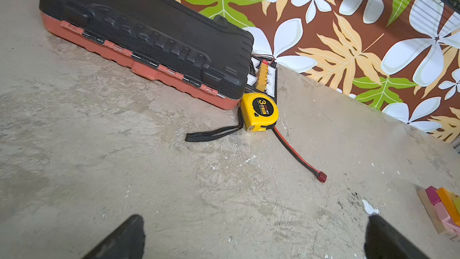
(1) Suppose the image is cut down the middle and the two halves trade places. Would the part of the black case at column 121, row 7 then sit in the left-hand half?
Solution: No.
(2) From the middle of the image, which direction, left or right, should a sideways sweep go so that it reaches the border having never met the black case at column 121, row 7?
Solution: Right.
